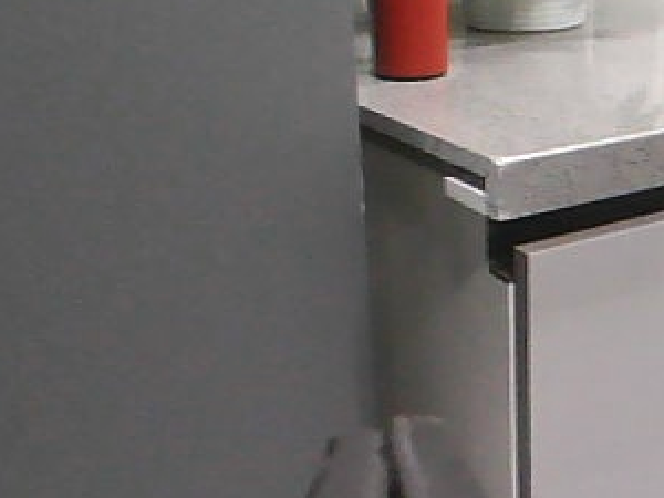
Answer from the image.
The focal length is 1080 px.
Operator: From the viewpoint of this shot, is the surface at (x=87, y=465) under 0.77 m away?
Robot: Yes.
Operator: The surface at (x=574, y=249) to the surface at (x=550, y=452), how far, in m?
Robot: Around 0.157 m.
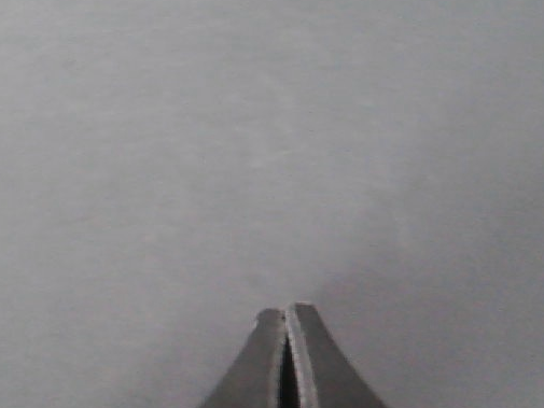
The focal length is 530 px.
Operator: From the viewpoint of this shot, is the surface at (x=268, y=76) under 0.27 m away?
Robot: Yes.
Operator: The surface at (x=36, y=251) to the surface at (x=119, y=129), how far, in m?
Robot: Around 0.049 m.
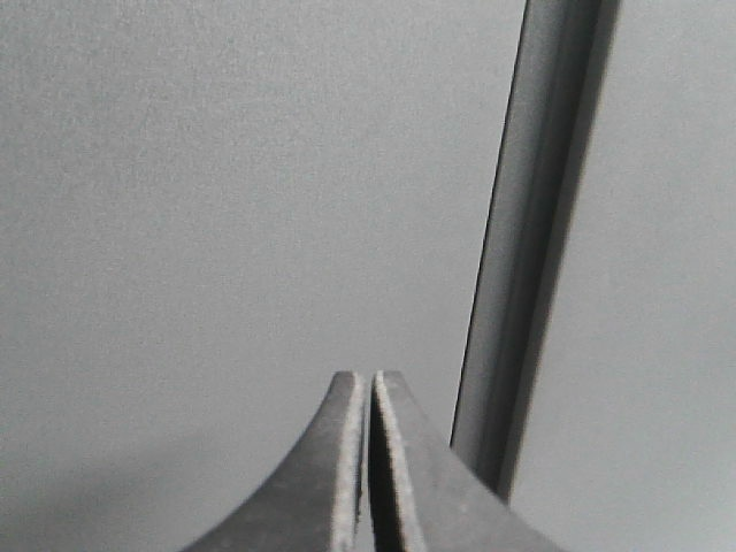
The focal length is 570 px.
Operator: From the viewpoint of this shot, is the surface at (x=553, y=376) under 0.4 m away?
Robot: Yes.
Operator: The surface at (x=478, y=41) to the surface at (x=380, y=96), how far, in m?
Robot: Around 0.045 m.
